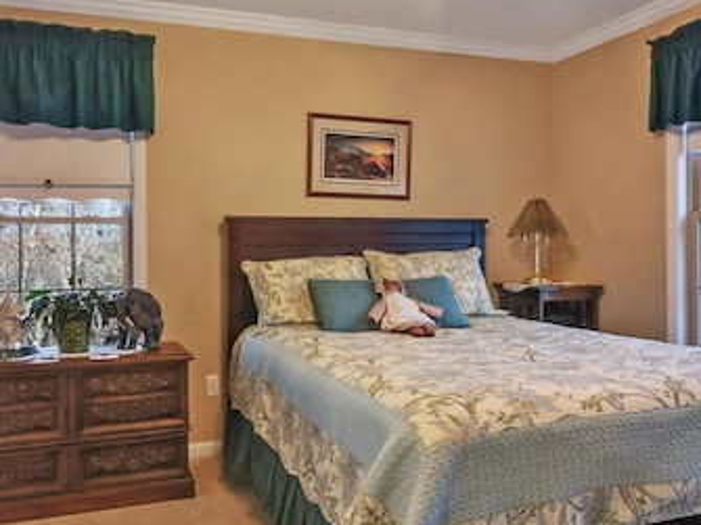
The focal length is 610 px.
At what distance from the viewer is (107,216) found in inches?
130

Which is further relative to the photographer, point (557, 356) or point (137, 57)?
point (137, 57)

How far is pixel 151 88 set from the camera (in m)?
3.26

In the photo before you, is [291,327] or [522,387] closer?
[522,387]

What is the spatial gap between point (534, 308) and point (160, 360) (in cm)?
231

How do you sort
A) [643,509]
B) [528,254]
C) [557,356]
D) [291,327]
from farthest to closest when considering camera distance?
[528,254], [291,327], [557,356], [643,509]

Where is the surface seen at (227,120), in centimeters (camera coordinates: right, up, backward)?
(-73, 83, -351)

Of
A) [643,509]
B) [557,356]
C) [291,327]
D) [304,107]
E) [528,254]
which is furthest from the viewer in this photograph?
[528,254]

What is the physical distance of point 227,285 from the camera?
3463 millimetres

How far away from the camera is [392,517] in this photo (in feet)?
5.16

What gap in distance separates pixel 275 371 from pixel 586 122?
2.76m

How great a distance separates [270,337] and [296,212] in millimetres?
1021

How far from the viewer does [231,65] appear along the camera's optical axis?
351 cm

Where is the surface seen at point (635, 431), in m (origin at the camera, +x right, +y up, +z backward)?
(0.76, -0.46, -1.75)

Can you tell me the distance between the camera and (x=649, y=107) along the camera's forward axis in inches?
142

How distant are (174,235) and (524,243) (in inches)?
94.0

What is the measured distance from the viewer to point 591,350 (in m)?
2.47

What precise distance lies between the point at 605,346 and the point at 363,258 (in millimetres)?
1428

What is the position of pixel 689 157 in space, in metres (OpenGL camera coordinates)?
(1.84, 0.58, -3.52)

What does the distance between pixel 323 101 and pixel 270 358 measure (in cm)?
175

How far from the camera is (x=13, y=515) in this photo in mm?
2567

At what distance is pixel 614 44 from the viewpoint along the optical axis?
12.8 ft

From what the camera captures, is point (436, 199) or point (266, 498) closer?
point (266, 498)
